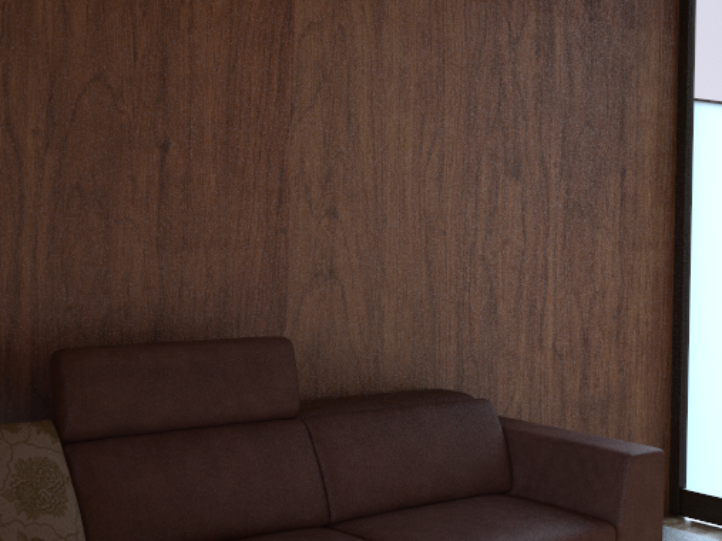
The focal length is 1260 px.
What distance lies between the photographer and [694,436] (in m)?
4.51

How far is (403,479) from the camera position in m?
3.36

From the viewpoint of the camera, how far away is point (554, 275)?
4180mm

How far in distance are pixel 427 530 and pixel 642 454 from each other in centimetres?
62

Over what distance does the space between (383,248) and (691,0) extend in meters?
1.63

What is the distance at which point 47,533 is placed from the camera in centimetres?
275

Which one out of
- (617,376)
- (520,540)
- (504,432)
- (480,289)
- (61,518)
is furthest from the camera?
(617,376)

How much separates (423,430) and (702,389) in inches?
57.4

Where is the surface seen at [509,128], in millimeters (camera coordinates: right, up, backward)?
(476, 456, -4024)

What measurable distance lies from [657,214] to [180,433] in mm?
2122

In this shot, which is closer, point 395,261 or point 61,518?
point 61,518

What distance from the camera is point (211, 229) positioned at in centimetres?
341

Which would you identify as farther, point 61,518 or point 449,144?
point 449,144

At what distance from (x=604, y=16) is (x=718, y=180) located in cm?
72

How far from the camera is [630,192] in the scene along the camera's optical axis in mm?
4386

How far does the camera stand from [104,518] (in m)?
2.87

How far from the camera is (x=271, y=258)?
3520 mm

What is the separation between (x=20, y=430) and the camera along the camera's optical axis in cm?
286

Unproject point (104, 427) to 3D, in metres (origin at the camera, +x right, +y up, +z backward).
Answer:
(-0.58, -0.36, -2.99)

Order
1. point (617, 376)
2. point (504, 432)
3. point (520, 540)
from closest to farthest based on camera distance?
point (520, 540), point (504, 432), point (617, 376)

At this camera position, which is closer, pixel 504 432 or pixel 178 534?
pixel 178 534

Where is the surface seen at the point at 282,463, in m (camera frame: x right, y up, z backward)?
(-0.19, -0.47, -3.18)

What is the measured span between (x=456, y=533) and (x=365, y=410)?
0.48 meters
